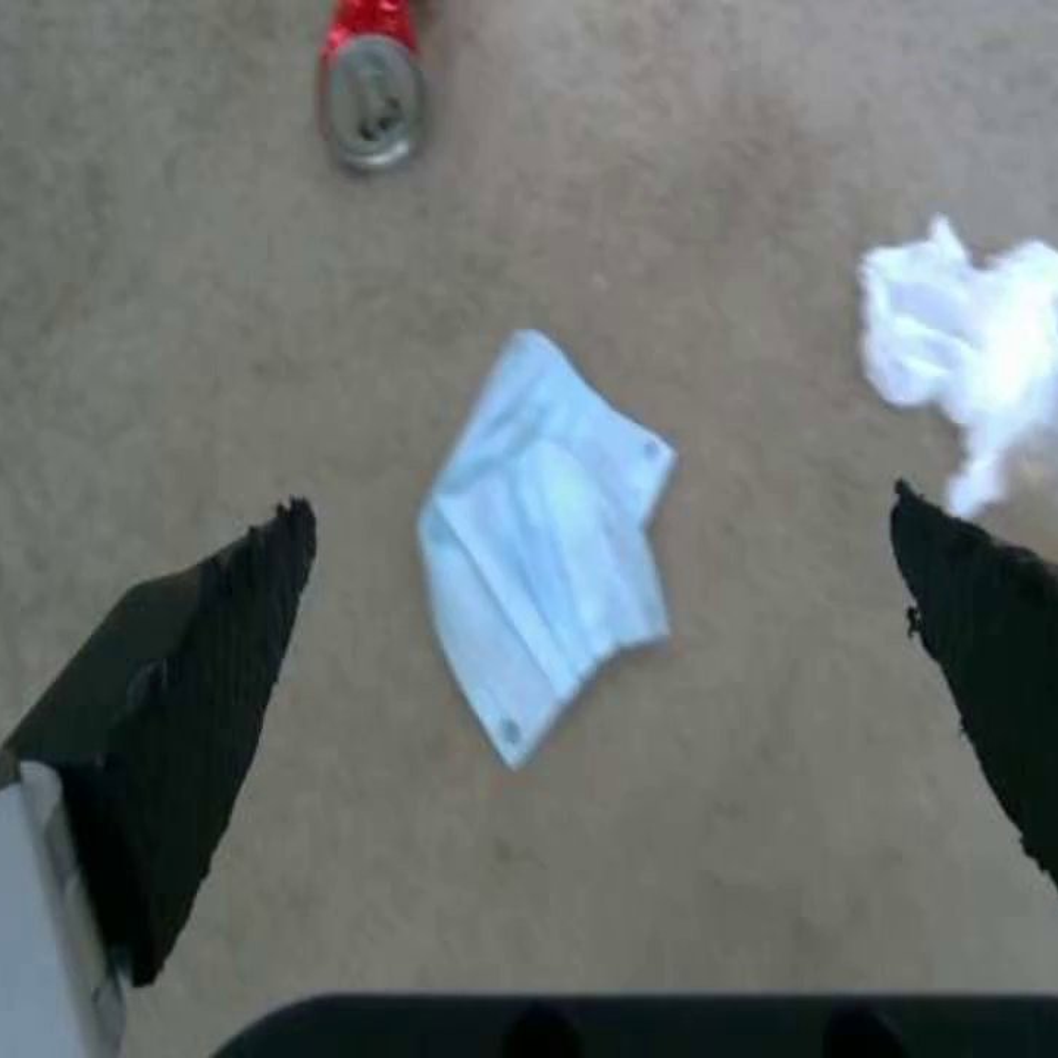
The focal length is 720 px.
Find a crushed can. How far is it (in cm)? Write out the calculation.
Pixel: (371, 85)
Edge pixels: (318, 88), (425, 84)
Span in pixels = sqrt((425 - 318)^2 + (88 - 84)^2) = 107 px
Physical span: about 5.0 cm
Distance from the camera = focal length * physical span / span in pixels = 720 * 5.0 / 107 = 33.6 cm
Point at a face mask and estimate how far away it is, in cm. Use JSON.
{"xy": [547, 540], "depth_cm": 29.2}
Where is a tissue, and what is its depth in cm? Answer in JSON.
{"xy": [973, 341], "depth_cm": 31.4}
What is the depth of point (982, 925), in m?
0.265
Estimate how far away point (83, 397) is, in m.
0.310
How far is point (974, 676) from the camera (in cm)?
10.2
